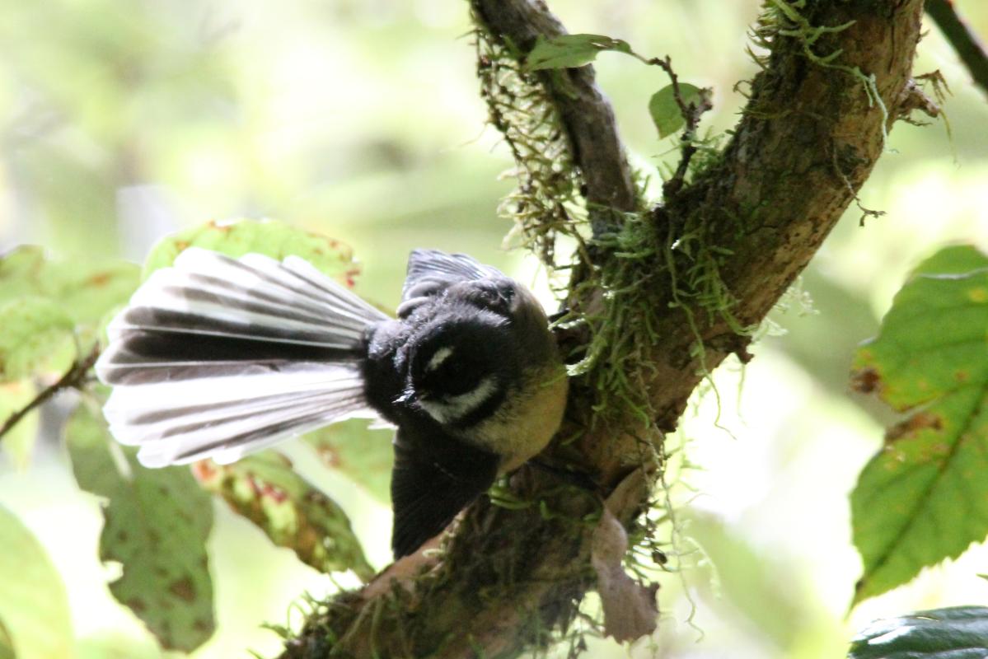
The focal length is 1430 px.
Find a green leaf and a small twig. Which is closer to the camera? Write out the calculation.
Green leaf: pixel (148, 533), depth ≈ 39.1 cm
Small twig: pixel (690, 125), depth ≈ 33.4 cm
Compare the depths: 33.4 < 39.1
Closer to the camera: small twig
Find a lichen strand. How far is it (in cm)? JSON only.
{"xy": [531, 151], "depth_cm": 38.3}
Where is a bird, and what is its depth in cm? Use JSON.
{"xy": [333, 370], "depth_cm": 40.3}
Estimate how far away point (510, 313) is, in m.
0.374
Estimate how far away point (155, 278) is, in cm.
38.7
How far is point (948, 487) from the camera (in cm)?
34.1
